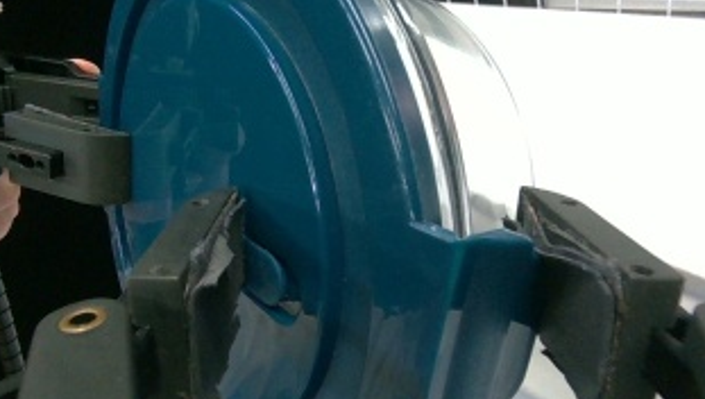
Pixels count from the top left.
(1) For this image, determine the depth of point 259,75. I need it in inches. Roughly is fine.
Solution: It's 4 in away.
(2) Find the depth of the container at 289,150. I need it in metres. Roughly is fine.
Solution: Somewhere near 0.09 m.
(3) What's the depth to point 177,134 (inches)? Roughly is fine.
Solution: Estimated at 5 in.
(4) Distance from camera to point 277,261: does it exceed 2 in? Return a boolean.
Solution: true
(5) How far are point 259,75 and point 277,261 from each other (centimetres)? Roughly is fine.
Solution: About 4 cm.
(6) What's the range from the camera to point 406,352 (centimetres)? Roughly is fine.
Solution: It's about 7 cm away.
